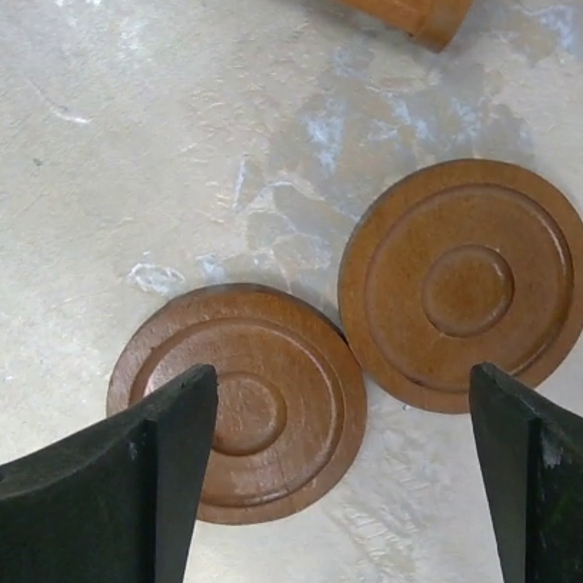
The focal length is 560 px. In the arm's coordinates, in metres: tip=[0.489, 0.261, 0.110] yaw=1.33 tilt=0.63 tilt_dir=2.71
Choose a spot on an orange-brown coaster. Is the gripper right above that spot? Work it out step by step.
Orange-brown coaster: at (290, 416)
Spot straight below the gripper: (314, 292)
Gap right in the picture ≈ -0.012 m
Gap up in the picture ≈ -0.053 m
Picture right, in the arm's axes = (cos(yaw), sin(yaw)) = (cos(1.33), sin(1.33)) = (0.238, 0.971)
Picture up, in the arm's axes = (-sin(yaw), cos(yaw)) = (-0.971, 0.238)
Move = gap right × picture right + gap up × picture up = -0.012 × (0.238, 0.971) + (-0.053) × (-0.971, 0.238) = (0.049, -0.024) m
Target = tip + move = (0.489, 0.261) + (0.049, -0.024) = (0.538, 0.237) m
Distance to move = √(0.049² + (-0.024)²) = 0.055 m
Lined up (within 0.02 m)? 0.055 ≥ 0.02, so no
